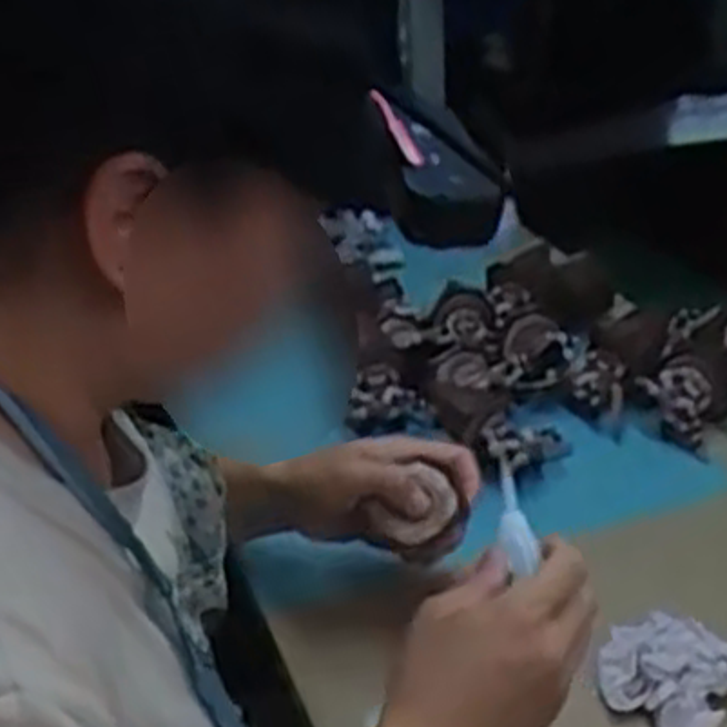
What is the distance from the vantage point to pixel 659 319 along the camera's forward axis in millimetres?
988

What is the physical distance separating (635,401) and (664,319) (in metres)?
0.082

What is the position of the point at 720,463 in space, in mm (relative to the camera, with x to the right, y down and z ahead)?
(261, 73, 908)

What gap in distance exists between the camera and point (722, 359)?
96.2 centimetres

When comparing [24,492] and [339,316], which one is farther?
[339,316]

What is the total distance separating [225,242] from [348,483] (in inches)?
10.16

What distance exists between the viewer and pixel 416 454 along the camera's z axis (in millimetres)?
758

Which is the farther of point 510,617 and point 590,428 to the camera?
point 590,428

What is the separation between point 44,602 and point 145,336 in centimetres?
11.4

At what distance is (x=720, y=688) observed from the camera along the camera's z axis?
0.675 meters

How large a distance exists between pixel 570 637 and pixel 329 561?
0.233 metres

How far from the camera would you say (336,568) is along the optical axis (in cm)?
78.5

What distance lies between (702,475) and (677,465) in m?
0.021

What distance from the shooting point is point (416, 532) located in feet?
2.403

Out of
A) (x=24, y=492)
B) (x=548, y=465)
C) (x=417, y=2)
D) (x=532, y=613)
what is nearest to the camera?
(x=24, y=492)

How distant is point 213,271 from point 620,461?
19.27 inches

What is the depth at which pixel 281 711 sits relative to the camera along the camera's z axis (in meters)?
0.841

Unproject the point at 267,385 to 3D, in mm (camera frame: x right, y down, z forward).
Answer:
(-75, 17, 985)

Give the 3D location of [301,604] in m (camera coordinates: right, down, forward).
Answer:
(-0.039, 0.152, 0.790)

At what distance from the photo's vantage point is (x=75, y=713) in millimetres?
450

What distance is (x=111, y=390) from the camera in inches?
21.54

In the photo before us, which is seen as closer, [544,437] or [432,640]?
[432,640]

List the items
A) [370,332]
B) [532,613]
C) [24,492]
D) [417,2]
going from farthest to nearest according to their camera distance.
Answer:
[417,2] → [370,332] → [532,613] → [24,492]
